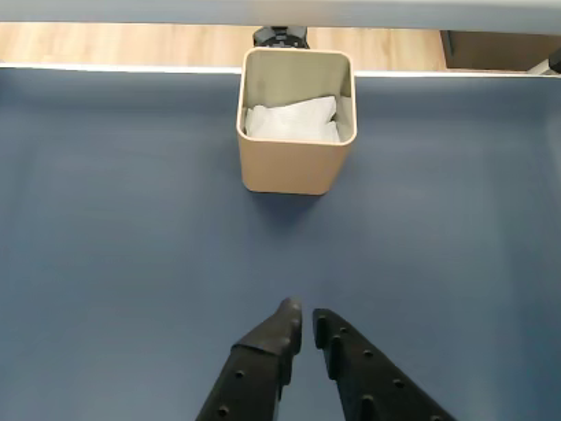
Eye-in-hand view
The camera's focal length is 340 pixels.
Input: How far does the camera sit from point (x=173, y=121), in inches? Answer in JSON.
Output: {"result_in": 9.0}
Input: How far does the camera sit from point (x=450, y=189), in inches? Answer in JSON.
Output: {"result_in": 9.2}
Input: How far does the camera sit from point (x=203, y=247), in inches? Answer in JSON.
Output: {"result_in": 8.1}
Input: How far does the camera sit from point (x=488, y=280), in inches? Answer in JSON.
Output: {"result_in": 8.6}
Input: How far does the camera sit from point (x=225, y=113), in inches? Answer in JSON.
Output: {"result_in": 9.3}
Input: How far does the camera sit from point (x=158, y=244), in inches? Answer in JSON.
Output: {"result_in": 8.1}
